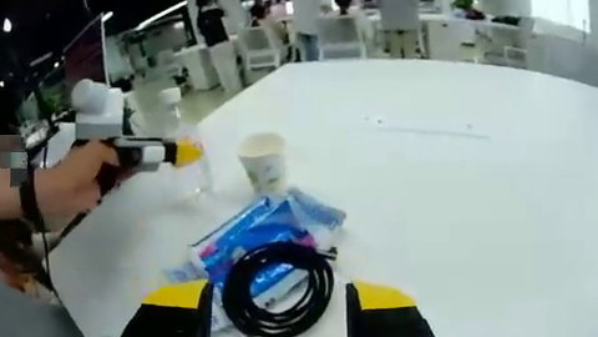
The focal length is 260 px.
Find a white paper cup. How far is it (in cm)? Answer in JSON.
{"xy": [262, 152], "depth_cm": 36.4}
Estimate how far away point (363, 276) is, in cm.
25.2
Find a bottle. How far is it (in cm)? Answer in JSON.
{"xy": [187, 185], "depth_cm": 48.6}
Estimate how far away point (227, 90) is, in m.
3.706
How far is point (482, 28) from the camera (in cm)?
215.3
